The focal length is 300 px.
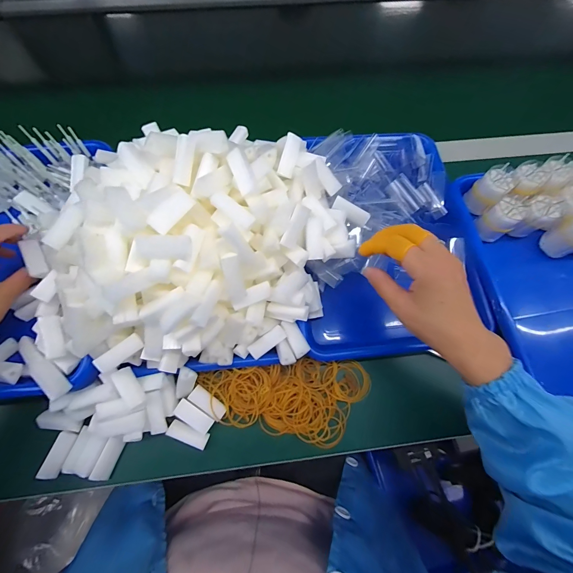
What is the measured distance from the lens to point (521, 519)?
250mm

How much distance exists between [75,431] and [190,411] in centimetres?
13.4

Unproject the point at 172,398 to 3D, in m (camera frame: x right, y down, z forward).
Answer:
(-0.131, 0.128, 0.339)

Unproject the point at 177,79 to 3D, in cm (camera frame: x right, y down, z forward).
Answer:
(-47.9, -91.1, 130.3)

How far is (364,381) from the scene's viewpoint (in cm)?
36.5

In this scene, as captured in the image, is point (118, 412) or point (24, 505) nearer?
point (118, 412)

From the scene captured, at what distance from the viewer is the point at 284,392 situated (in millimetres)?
350

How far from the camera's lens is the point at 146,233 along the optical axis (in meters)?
0.271

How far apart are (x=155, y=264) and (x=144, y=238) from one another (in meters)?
0.026

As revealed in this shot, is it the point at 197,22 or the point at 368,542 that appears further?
the point at 197,22

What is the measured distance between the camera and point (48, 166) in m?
0.396

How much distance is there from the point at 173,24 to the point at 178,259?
139.5cm

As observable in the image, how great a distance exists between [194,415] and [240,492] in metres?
0.182

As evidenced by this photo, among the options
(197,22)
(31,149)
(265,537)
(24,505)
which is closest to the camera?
(265,537)

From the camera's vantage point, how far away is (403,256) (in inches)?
10.43

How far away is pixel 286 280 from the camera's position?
32.6 centimetres

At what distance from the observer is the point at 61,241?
0.292 m

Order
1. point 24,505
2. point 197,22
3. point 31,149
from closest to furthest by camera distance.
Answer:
point 31,149 < point 24,505 < point 197,22

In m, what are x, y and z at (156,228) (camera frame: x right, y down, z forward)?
(-0.119, -0.053, 0.272)

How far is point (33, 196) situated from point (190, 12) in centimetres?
122.0

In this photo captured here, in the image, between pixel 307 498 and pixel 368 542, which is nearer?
pixel 368 542

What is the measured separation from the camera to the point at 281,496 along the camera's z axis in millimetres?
434

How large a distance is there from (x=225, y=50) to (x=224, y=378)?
1.473 meters
